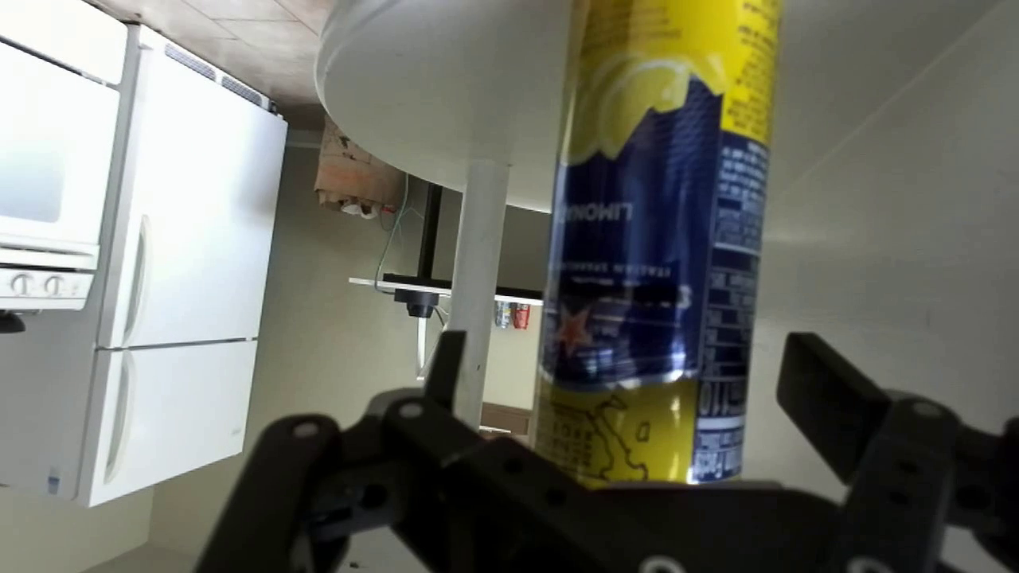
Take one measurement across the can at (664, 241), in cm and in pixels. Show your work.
True size ≈ 5.2 cm
Opposite edges: (552, 231), (760, 250)
Size in the image = sqrt((760 - 552)^2 + (250 - 231)^2) = 209 px
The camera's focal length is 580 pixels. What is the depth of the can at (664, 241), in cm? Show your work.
Depth = focal length * true size / size in the image = 580 * 5.2 / 209 = 14.4 cm
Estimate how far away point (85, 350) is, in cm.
180.0
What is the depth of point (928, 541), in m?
0.074
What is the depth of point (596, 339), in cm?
14.0
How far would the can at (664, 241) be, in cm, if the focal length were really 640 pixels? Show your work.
Depth = focal length * true size / size in the image = 640 * 5.2 / 209 = 15.9 cm
